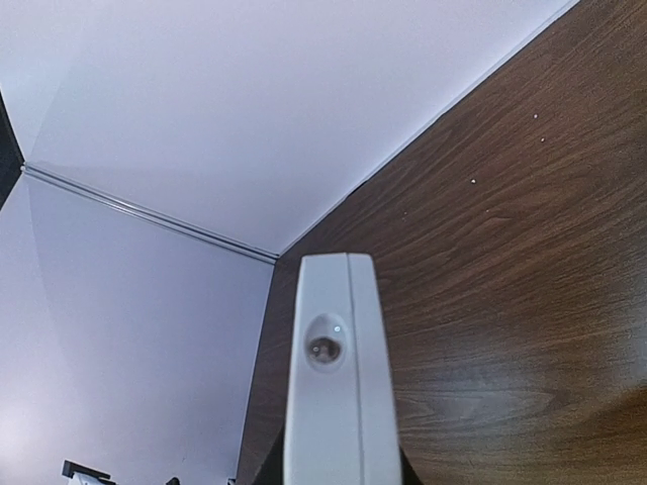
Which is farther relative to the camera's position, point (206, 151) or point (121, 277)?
point (121, 277)

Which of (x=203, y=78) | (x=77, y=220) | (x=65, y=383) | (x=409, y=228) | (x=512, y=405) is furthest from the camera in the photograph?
(x=77, y=220)

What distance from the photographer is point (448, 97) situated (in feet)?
1.634

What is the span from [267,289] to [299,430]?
1062 millimetres

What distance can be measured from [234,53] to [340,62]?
174 millimetres

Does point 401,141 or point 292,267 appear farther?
point 292,267

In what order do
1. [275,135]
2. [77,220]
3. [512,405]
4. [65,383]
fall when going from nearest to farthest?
[512,405] < [275,135] < [65,383] < [77,220]

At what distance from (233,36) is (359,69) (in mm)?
206

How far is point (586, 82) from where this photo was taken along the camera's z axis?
0.264 m

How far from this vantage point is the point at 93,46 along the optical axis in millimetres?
466

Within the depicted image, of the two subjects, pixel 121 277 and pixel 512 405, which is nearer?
pixel 512 405

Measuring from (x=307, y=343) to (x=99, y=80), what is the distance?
2.451 feet

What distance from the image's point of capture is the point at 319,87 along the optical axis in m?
0.531

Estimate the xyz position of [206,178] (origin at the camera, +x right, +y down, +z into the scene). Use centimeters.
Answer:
(-29.9, -15.3, 80.2)

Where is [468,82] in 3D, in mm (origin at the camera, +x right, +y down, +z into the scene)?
(217, -244, 462)

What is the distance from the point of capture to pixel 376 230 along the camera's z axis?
1.893ft

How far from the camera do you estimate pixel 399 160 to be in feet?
1.927

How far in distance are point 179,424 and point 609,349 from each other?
0.978 metres

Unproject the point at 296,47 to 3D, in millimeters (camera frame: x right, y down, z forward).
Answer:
(-48, -296, 470)

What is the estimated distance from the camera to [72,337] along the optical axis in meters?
0.745

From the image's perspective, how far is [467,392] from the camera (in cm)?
29.8

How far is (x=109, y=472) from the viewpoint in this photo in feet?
2.127

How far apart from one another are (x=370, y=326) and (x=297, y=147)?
637mm
